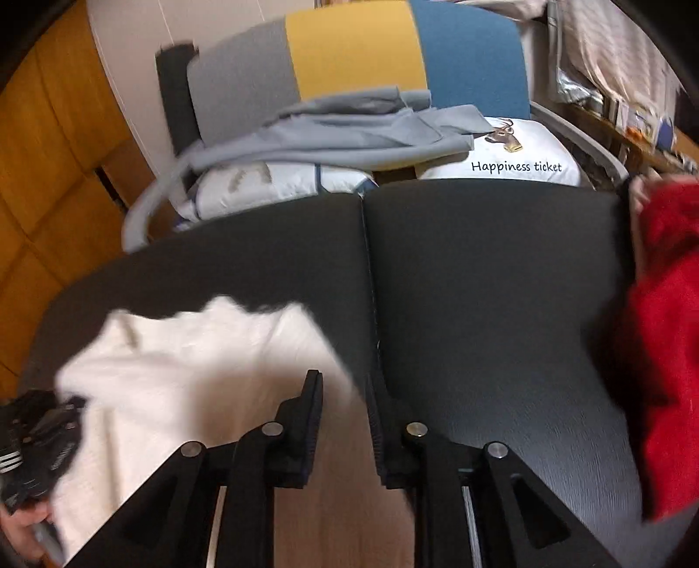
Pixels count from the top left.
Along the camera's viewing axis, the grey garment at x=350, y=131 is 54.6 centimetres out.
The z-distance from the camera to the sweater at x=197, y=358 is 17.6 centimetres.
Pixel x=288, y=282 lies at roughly 24.1 centimetres from the camera.
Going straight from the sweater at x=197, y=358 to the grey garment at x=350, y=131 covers 59.8 centimetres.
